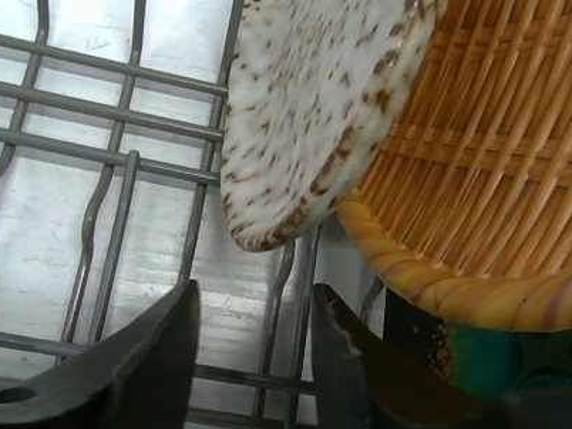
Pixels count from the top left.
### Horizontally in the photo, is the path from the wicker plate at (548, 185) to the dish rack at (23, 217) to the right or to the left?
left

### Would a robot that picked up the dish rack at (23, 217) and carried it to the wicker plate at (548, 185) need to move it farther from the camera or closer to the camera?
closer

